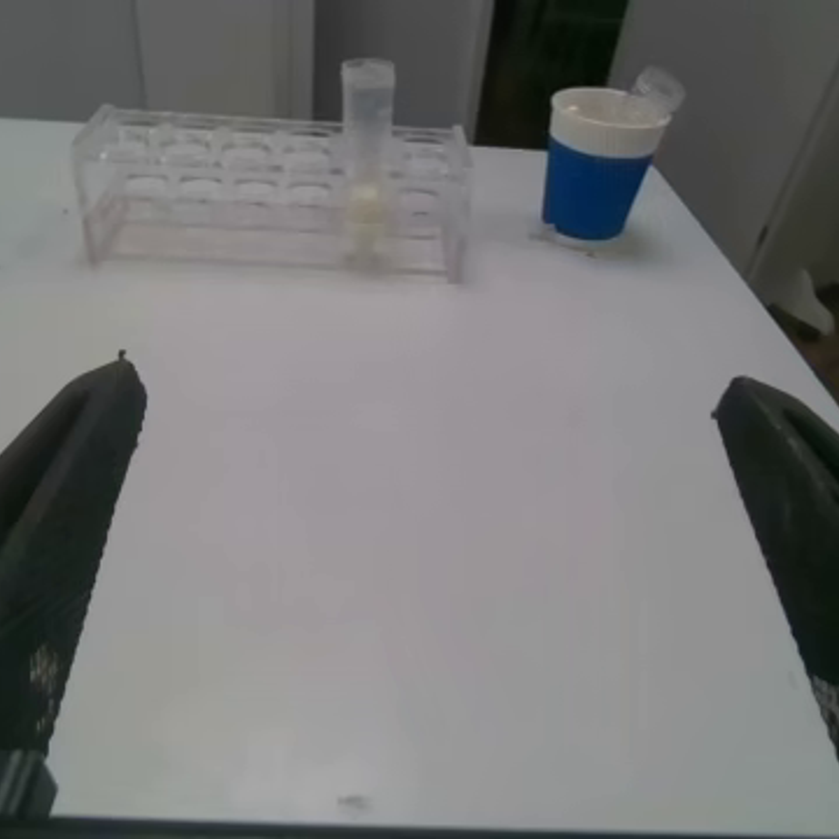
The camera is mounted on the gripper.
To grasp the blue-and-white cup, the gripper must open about 6.4 centimetres.
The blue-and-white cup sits 47.5 centimetres from the camera.
